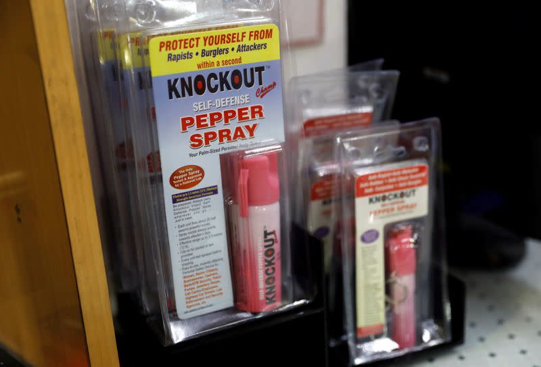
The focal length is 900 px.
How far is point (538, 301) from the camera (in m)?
0.835
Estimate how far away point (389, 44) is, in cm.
83.9
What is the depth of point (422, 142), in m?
0.729
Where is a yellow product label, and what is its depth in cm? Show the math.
Location: (214, 49)
Endpoints: (150, 57), (278, 40)
Size in the image = √((278 − 150)² + (57 − 40)²) = 129 px
Real size ≈ 8.7 cm
Distance = focal length × real size ÷ size in the image = 900 × 8.7 ÷ 129 = 60.7 cm
